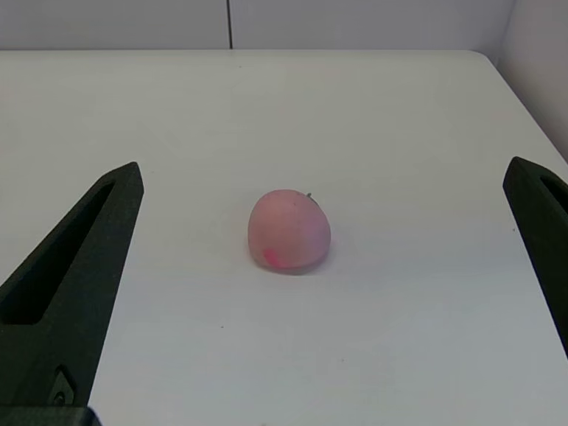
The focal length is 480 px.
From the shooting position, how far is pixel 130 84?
0.607m

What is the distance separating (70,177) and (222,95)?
211mm

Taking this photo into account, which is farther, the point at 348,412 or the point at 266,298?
the point at 266,298

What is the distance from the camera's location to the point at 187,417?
10.87 inches

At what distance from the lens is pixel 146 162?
18.61 inches

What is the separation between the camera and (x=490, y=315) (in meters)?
0.327

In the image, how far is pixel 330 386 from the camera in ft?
0.948

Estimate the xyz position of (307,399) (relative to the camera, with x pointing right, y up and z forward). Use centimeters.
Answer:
(1.4, -10.9, 28.4)

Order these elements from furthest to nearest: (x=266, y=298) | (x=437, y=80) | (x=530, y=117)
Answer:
(x=437, y=80), (x=530, y=117), (x=266, y=298)

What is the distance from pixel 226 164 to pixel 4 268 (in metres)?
0.209

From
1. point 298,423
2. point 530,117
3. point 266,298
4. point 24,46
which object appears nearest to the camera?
point 298,423

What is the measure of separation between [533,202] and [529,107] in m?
0.557

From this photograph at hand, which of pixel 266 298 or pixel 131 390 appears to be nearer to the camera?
pixel 131 390

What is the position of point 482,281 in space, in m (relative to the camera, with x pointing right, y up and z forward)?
(0.145, -0.050, 0.350)

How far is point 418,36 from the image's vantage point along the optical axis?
2.170 ft

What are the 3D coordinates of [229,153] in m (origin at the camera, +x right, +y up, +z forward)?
(-0.055, 0.061, 0.482)

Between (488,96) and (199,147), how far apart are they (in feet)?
1.151

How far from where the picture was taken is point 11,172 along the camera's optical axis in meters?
0.463

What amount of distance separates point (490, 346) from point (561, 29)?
39.4 cm

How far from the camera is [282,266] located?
0.356m

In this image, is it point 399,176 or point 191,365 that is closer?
point 191,365

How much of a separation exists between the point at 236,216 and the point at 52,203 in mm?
169

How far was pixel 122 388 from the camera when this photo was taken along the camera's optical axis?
290 millimetres
